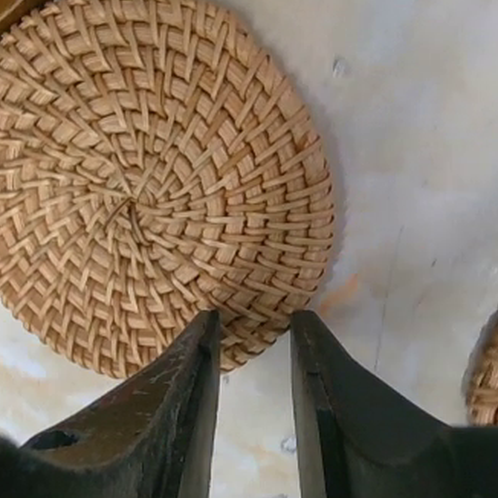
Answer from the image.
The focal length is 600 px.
Counting only the direction the gripper points, the tan woven round coaster at column 141, row 174 is ahead of the jaw tips by 0.021 metres.
For the fingers to line up with the tan woven round coaster at column 141, row 174, the hand should shift 0.027 metres to the left.
